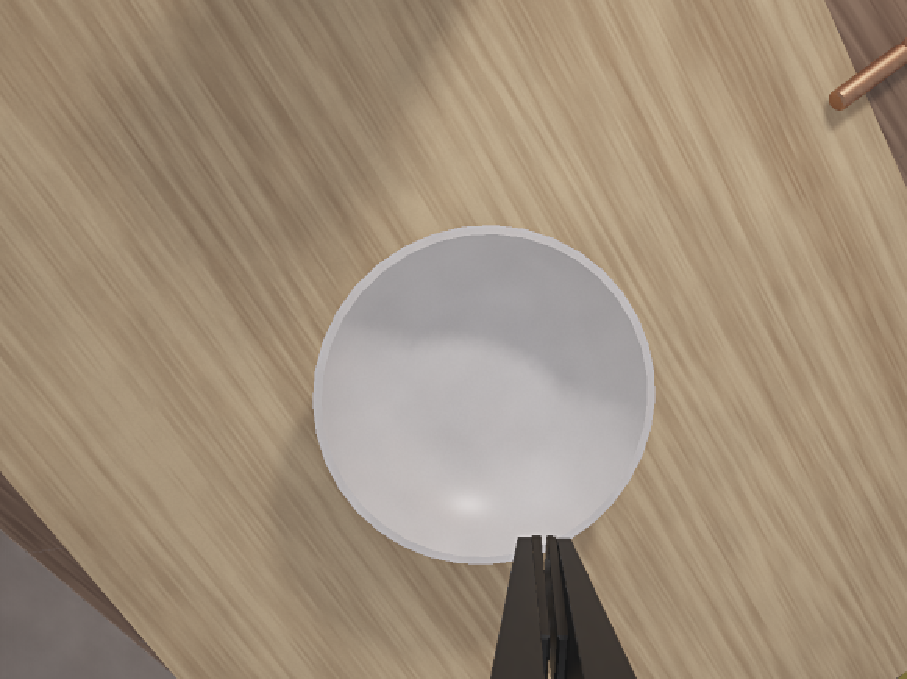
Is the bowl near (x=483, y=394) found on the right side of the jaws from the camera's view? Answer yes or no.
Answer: No.
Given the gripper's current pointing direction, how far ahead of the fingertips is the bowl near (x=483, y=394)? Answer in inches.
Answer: 4.9 inches.
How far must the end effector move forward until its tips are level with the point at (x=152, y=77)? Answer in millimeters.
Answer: 135 millimeters.
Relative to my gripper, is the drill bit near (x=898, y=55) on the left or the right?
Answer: Right.
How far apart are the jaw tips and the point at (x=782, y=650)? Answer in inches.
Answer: 9.0 inches.
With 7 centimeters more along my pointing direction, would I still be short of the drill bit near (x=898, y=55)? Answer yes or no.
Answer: Yes.
